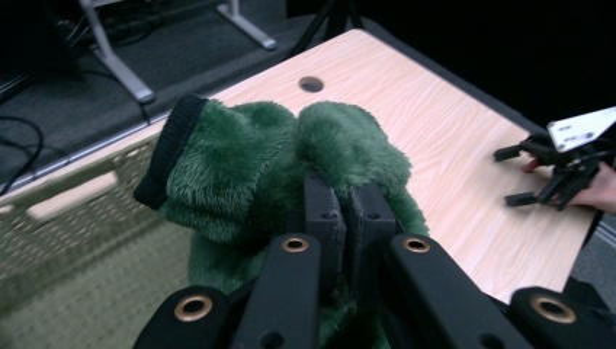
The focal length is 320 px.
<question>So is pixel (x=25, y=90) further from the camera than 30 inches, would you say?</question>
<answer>yes</answer>
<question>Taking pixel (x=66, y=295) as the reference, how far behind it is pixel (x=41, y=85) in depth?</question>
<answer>approximately 41.9 inches</answer>
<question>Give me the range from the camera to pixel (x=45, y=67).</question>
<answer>approximately 49.2 inches</answer>
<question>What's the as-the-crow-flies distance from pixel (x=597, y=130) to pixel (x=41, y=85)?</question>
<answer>approximately 75.1 inches</answer>
